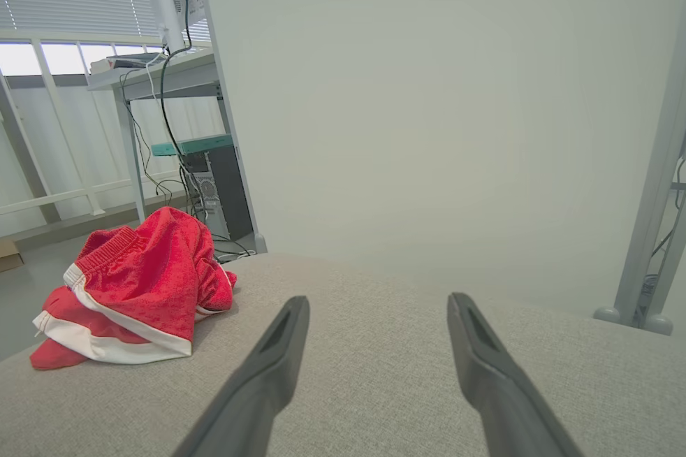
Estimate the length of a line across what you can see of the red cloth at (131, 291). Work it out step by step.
Physical size ≈ 13.4 cm
Endpoints: (127, 227), (136, 363)
Apparent size = √((136 − 127)² + (363 − 227)²) = 136 px
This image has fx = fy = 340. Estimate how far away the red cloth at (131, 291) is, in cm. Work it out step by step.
Distance = focal length × physical size / apparent size = 340 × 13.4 / 136 = 33.5 cm
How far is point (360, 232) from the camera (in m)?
0.829
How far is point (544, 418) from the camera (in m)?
0.064
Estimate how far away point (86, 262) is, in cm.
30.1
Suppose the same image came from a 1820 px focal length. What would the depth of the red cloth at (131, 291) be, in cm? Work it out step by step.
Distance = focal length × physical size / apparent size = 1820 × 13.4 / 136 = 179.3 cm
